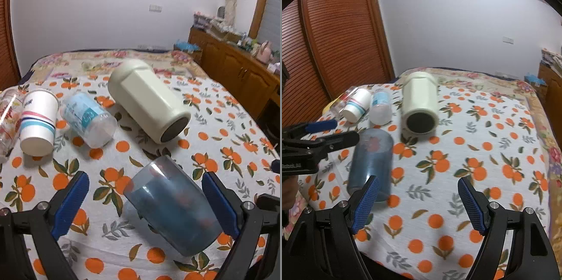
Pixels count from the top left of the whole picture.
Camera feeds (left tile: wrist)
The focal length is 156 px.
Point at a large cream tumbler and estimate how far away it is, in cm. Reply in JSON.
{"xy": [147, 104], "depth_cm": 21.2}
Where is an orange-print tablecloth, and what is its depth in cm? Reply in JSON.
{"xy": [198, 118], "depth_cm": 30.6}
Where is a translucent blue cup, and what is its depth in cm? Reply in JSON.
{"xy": [172, 205], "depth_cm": 12.2}
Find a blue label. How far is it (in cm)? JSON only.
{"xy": [89, 120], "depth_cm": 18.9}
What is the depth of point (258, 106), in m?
1.136
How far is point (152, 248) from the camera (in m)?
0.137
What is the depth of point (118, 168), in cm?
20.4
